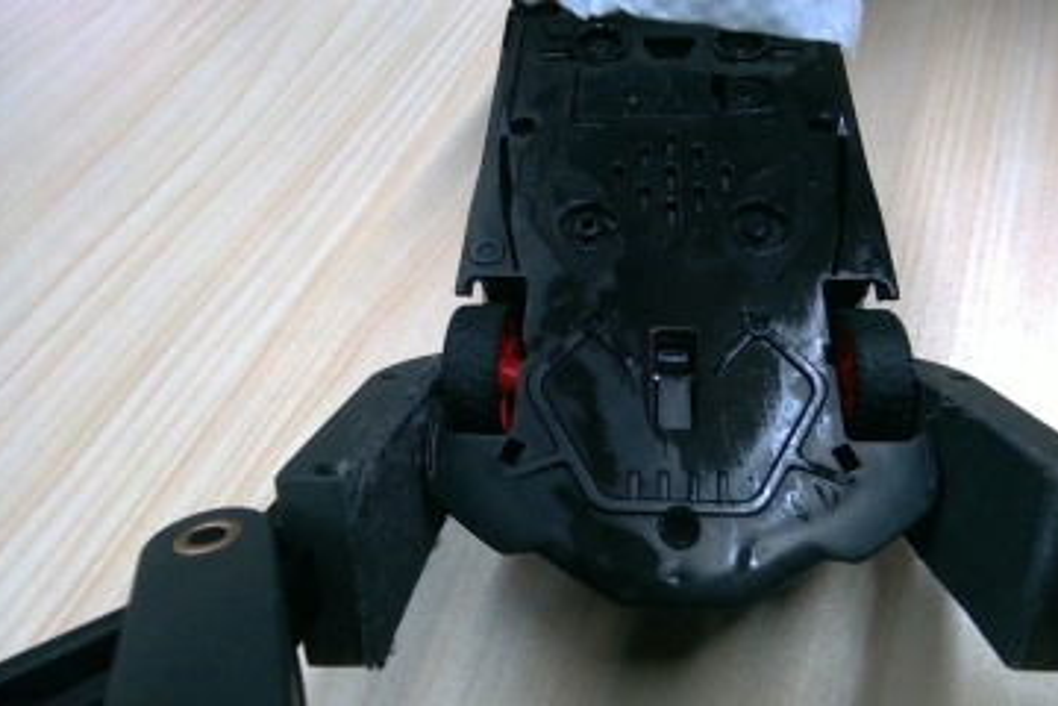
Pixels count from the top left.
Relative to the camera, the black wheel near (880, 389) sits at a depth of 0.08 m.
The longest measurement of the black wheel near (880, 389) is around 0.02 m.
